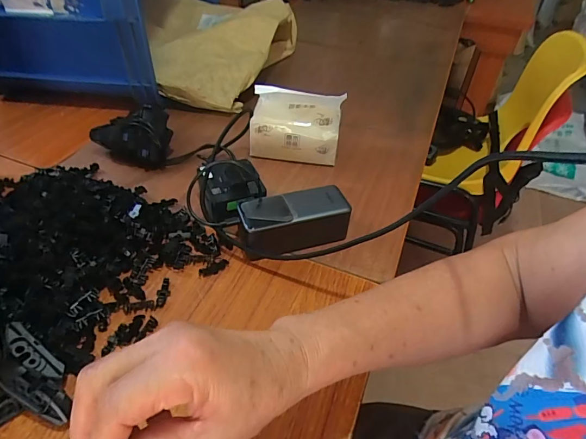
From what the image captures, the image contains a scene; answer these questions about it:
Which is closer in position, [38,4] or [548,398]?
[548,398]

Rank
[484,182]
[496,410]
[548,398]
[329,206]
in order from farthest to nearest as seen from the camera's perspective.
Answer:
[484,182], [329,206], [496,410], [548,398]

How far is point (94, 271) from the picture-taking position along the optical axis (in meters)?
0.42

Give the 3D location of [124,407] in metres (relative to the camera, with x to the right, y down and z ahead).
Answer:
(-0.081, 0.090, 0.188)

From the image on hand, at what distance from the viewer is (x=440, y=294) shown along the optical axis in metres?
0.30

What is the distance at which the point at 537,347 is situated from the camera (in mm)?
238

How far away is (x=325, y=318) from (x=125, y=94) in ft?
1.97

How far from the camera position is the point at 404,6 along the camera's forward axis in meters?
1.33

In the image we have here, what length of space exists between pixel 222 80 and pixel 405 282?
0.53 meters

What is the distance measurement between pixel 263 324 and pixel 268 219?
0.11 meters

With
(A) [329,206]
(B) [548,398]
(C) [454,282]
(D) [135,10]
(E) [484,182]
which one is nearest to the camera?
(B) [548,398]

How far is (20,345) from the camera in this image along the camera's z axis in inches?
13.58

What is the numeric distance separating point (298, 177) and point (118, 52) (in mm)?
356

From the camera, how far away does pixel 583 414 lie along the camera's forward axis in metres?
0.19

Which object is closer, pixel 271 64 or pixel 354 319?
pixel 354 319

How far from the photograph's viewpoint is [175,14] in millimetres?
986

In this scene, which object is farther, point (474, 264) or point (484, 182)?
point (484, 182)

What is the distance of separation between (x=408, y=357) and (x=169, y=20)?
98.6 centimetres

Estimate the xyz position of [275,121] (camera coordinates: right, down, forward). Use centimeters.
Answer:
(-2.6, -14.3, 57.5)

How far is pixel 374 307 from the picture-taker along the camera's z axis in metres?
0.28

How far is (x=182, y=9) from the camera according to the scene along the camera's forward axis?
1.00 meters

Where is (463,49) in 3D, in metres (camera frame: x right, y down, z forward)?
(0.929, -0.926, 2.132)

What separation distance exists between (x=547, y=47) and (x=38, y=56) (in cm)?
109.1
